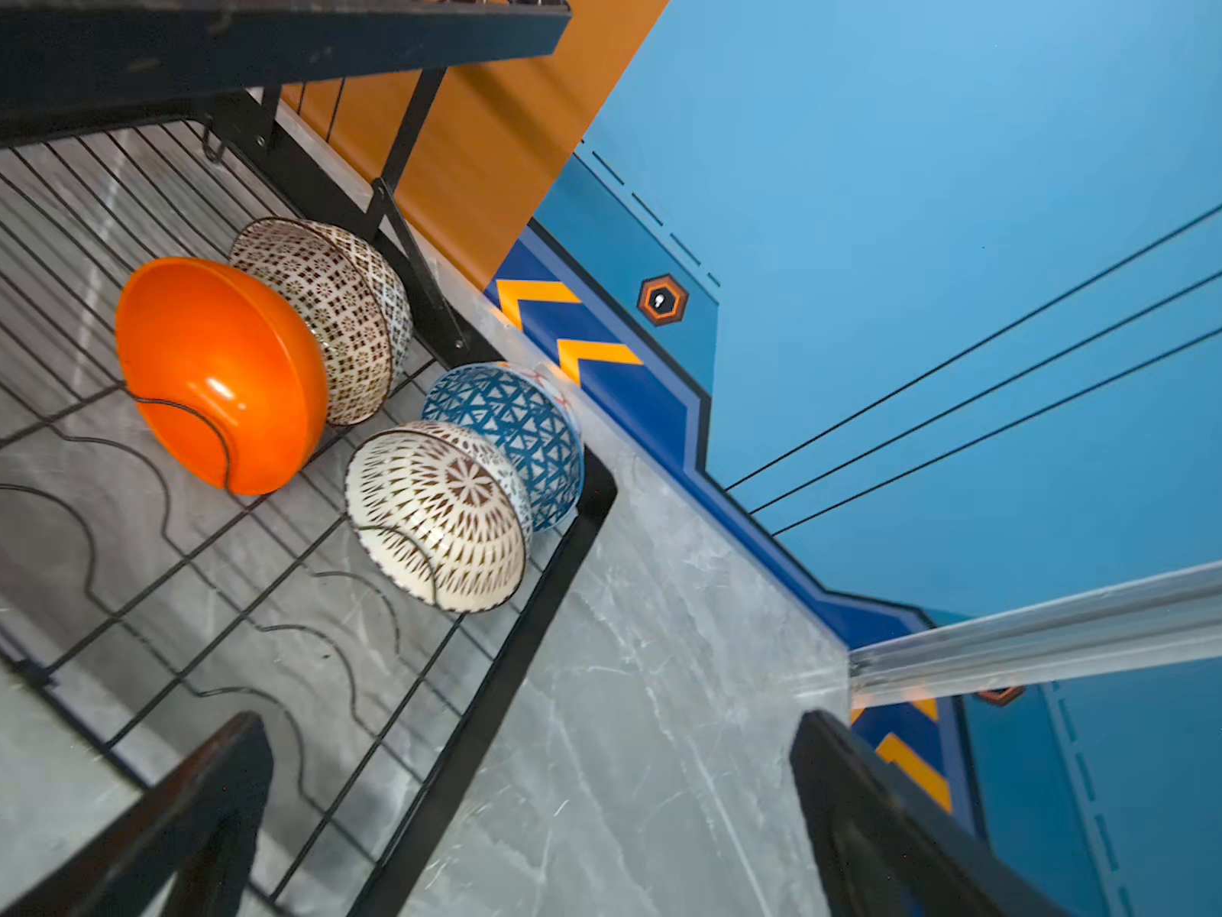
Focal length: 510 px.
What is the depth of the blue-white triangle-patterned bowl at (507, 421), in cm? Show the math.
Physical size ≈ 11.1 cm
Opposite edges: (454, 369), (579, 497)
Size in pixels = sqrt((579 - 454)^2 + (497 - 369)^2) = 179 px
Depth = focal length * physical size / size in pixels = 510 * 11.1 / 179 = 31.6 cm
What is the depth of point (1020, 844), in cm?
41.4
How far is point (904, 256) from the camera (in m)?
0.371
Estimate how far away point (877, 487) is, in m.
0.480
